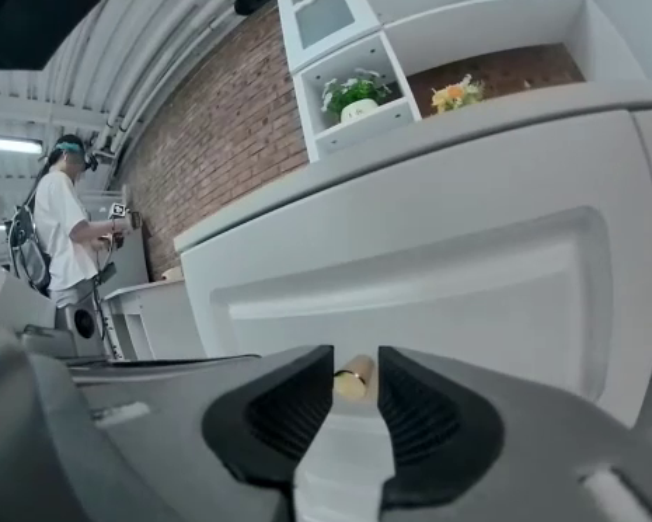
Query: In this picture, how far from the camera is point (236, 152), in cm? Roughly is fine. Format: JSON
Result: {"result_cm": 106}
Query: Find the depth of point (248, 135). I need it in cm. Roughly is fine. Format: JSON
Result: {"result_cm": 101}
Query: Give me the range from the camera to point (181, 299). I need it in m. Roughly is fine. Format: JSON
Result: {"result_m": 0.71}
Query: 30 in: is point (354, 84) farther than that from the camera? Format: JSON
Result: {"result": false}
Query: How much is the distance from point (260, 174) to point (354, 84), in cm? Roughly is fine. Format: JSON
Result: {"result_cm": 68}
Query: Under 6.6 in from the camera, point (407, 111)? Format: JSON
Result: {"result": false}
